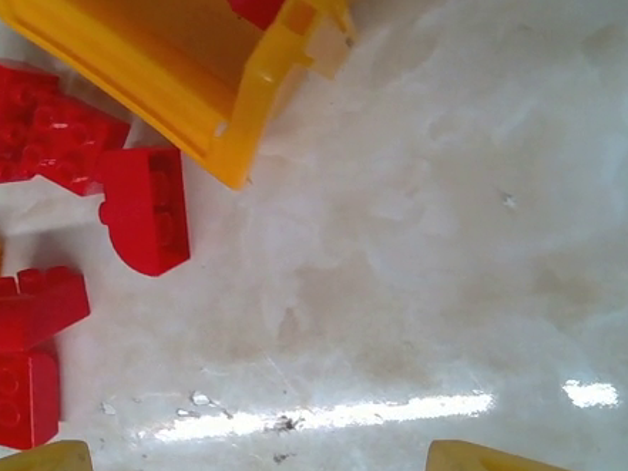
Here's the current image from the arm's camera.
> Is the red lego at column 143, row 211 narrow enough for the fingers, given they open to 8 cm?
Yes
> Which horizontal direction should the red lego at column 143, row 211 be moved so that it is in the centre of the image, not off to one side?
right
